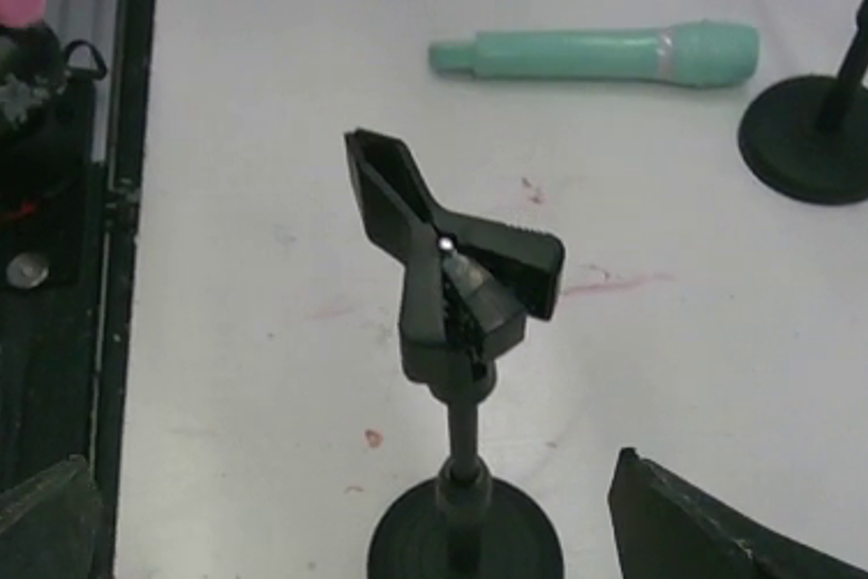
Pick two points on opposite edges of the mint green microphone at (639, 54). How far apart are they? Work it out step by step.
Actual size ≈ 23.4 cm
Edge pixels: (430, 54), (758, 54)
Apparent size = 758 - 430 = 328 px
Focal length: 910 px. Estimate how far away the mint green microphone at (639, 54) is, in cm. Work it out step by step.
Distance = focal length · actual size / apparent size = 910 · 23.4 / 328 = 64.9 cm
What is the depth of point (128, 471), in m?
0.560
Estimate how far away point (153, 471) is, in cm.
55.9
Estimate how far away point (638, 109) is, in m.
0.664
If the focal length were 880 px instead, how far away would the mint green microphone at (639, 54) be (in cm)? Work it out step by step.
Distance = focal length · actual size / apparent size = 880 · 23.4 / 328 = 62.8 cm
